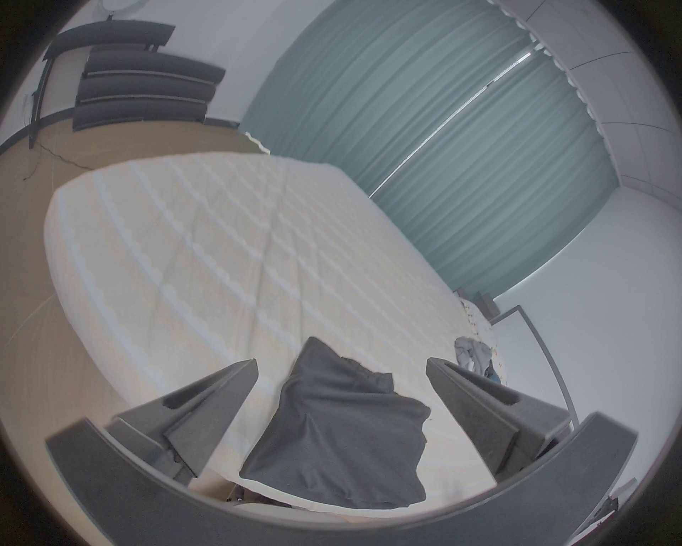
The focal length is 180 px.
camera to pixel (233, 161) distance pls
16.3 inches.
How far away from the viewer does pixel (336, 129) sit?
54.2 inches.
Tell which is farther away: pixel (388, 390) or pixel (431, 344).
Pixel (431, 344).
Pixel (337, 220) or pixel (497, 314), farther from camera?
Pixel (497, 314).
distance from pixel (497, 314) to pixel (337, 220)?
72.9 inches.
